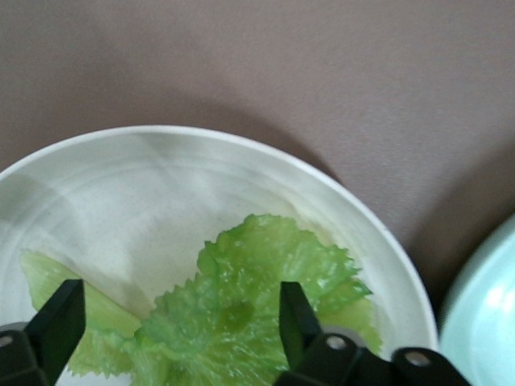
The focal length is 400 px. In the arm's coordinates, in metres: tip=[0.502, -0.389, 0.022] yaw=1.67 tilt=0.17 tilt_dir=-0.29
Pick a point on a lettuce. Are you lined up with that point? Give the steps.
Lettuce: pixel (234, 328)
Where the gripper would land: (184, 296)
Error right in the picture: about 0.022 m
Error up in the picture: about -0.012 m
Picture right, in the arm's axes = (cos(yaw), sin(yaw)) = (cos(1.67), sin(1.67)) = (-0.099, 0.995)
Picture up, in the arm's axes = (-sin(yaw), cos(yaw)) = (-0.995, -0.099)
Move = error right * picture right + error up * picture up = 0.022 * (-0.099, 0.995) + (-0.012) * (-0.995, -0.099) = (0.010, 0.023) m
New position = tip + move = (0.502, -0.389) + (0.010, 0.023) = (0.512, -0.366) m
Distance to move = sqrt(0.010^2 + 0.023^2) = 0.025 m
Lined up (within 0.02 m)? 0.025 >= 0.02, so no
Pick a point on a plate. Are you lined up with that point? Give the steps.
Plate: pixel (132, 186)
Where the gripper would land: (184, 296)
Error right in the picture: about -0.021 m
Error up in the picture: about 0.047 m
Picture right, in the arm's axes = (cos(yaw), sin(yaw)) = (cos(1.67), sin(1.67)) = (-0.099, 0.995)
Picture up, in the arm's axes = (-sin(yaw), cos(yaw)) = (-0.995, -0.099)
Move = error right * picture right + error up * picture up = -0.021 * (-0.099, 0.995) + 0.047 * (-0.995, -0.099) = (-0.045, -0.026) m
New position = tip + move = (0.502, -0.389) + (-0.045, -0.026) = (0.457, -0.415) m
Distance to move = sqrt((-0.045)^2 + (-0.026)^2) = 0.052 m
Lined up (within 0.02 m)? 0.052 >= 0.02, so no
